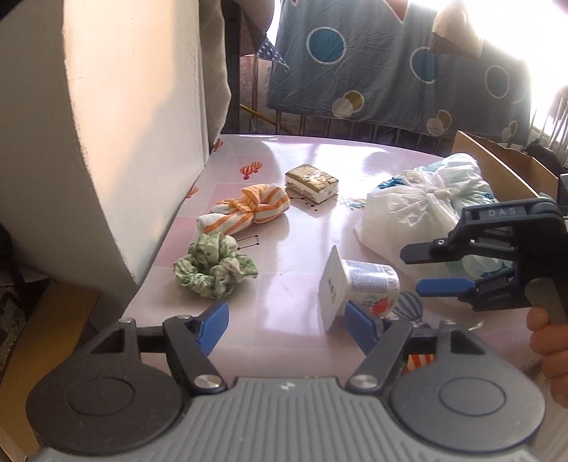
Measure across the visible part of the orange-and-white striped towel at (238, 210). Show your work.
Actual size ≈ 12.8 cm
Endpoints: (197, 225), (287, 194)
Apparent size = √((287 − 197)² + (225 − 194)²) = 95 px
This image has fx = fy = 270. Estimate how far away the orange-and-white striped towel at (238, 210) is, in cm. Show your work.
Distance = focal length × actual size ÷ apparent size = 270 × 12.8 ÷ 95 = 36.4 cm
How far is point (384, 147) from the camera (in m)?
0.601
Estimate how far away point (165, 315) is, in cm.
25.9
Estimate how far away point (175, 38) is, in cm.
27.0
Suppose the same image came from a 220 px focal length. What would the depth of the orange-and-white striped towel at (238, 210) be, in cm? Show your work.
Distance = focal length × actual size ÷ apparent size = 220 × 12.8 ÷ 95 = 29.6 cm
